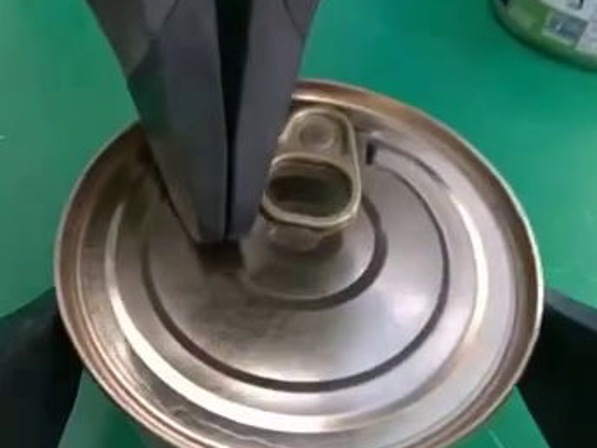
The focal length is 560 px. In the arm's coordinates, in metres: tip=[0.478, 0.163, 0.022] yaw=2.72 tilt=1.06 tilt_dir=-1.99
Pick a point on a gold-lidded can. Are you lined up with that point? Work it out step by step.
Gold-lidded can: at (299, 297)
Going straight down, the gripper lands at: (294, 307)
Error right in the picture ~ -0.001 m
Error up in the picture ~ -0.007 m
Picture right, in the arm's axes = (cos(yaw), sin(yaw)) = (cos(2.72), sin(2.72)) = (-0.912, 0.409)
Picture up, in the arm's axes = (-sin(yaw), cos(yaw)) = (-0.409, -0.912)
Move = error right * picture right + error up * picture up = -0.001 * (-0.912, 0.409) + (-0.007) * (-0.409, -0.912) = (0.004, 0.006) m
Target = tip + move = (0.478, 0.163) + (0.004, 0.006) = (0.482, 0.169) m
Length of the move = sqrt(0.004**2 + 0.006**2) = 0.007 m
Lined up (within 0.02 m)? 0.007 < 0.02, so yes
